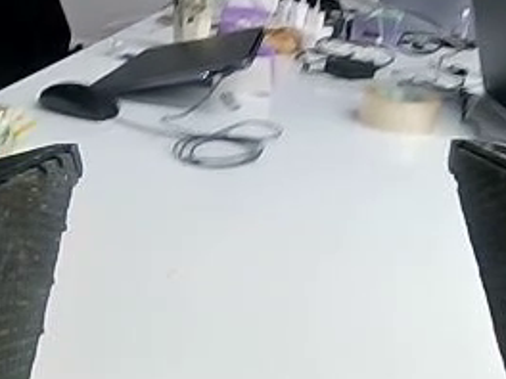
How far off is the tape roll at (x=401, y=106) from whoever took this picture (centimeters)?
I'd estimate 79.0 cm.
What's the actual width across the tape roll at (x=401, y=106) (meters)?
Somewhere near 0.106 m.
